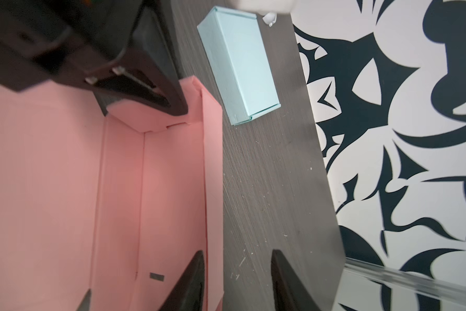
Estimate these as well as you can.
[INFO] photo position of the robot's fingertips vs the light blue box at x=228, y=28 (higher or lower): lower
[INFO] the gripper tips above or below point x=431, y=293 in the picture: above
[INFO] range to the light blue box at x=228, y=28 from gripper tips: 28 cm
